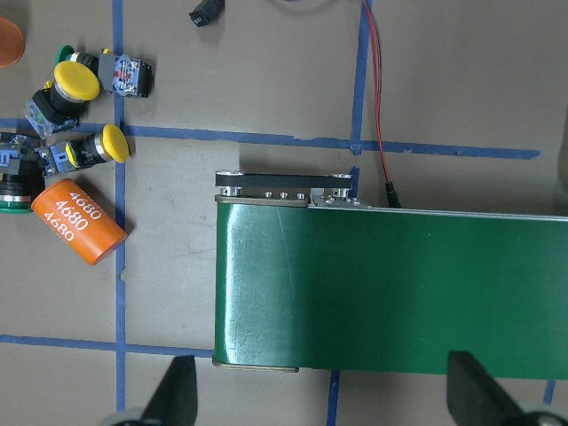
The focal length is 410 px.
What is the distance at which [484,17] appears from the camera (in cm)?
39.0

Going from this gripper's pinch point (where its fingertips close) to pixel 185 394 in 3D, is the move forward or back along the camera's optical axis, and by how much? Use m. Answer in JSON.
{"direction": "back", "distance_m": 0.030}

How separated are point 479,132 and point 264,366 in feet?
1.007

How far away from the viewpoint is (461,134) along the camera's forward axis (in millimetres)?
409

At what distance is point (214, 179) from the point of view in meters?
0.422

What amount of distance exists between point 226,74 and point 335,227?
7.31 inches

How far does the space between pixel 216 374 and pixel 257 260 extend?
178 millimetres

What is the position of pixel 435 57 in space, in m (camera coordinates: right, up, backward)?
(0.144, 0.152, -0.397)

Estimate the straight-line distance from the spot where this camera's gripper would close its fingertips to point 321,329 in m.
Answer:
0.216

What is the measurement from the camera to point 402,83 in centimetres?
40.2

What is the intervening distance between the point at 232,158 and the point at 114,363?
26.6 centimetres

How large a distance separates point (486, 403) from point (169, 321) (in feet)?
1.271

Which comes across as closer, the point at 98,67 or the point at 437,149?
the point at 98,67

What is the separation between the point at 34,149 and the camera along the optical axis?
1.333 ft

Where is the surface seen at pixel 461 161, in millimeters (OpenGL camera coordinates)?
(177, 53, -414)

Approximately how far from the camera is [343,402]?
1.516 feet

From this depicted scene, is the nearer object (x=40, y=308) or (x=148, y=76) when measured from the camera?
(x=148, y=76)

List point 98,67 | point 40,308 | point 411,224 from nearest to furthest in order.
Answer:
point 411,224
point 98,67
point 40,308

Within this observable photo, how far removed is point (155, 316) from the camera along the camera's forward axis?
449 millimetres

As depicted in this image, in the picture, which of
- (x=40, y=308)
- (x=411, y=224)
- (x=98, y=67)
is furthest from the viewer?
(x=40, y=308)

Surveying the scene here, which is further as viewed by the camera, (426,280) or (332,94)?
(332,94)

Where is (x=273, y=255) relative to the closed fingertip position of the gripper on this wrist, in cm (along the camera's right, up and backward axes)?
(-2.3, 2.2, -20.0)

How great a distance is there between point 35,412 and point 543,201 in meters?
0.606

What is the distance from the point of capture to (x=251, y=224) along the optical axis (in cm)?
35.6

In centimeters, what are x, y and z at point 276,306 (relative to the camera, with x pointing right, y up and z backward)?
(-0.9, -8.2, -36.7)

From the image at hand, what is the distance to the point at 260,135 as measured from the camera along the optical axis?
0.413m

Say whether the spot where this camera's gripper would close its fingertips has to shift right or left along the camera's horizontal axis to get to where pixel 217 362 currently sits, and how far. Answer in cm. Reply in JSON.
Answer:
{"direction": "left", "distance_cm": 7.6}
